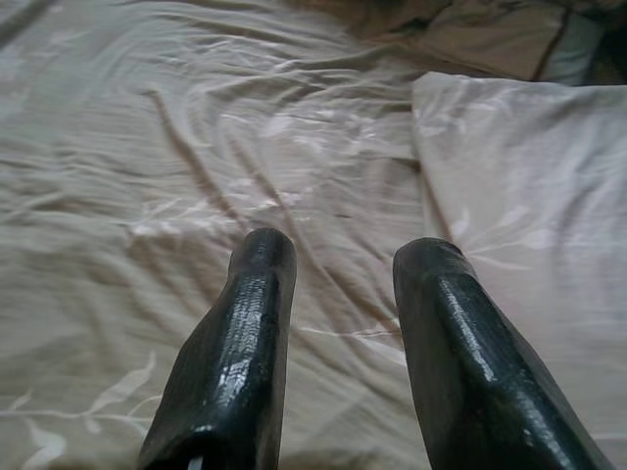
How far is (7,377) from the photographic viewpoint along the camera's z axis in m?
0.355

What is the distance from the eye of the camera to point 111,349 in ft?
1.237

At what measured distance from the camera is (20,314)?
1.264ft

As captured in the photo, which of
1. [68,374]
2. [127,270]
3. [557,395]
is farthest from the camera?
[127,270]

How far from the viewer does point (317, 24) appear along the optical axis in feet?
2.415

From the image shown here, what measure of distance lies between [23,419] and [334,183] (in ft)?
1.315

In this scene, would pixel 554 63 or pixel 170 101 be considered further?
pixel 554 63

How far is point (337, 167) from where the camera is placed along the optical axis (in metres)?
0.537

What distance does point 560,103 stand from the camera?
47.9 centimetres

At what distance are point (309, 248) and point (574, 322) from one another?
26.1 cm

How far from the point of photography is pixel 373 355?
396 millimetres

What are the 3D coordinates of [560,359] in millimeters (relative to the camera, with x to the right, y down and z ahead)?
(183, 93, 294)

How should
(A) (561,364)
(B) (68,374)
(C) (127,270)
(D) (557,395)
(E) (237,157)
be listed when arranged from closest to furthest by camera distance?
(D) (557,395), (A) (561,364), (B) (68,374), (C) (127,270), (E) (237,157)

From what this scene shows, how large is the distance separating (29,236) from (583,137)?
631mm

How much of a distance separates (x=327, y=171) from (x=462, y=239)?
22.3cm

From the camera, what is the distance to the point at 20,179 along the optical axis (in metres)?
0.476

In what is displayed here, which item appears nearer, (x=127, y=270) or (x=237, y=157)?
(x=127, y=270)

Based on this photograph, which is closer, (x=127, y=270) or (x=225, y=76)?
(x=127, y=270)

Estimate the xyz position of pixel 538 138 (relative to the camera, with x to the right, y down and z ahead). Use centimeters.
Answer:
(25.2, -11.1, 44.5)

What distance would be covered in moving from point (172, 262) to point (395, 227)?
0.865ft

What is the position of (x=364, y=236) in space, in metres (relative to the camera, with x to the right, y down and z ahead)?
(0.058, 0.001, 0.474)

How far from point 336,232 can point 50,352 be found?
315mm

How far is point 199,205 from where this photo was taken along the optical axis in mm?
470
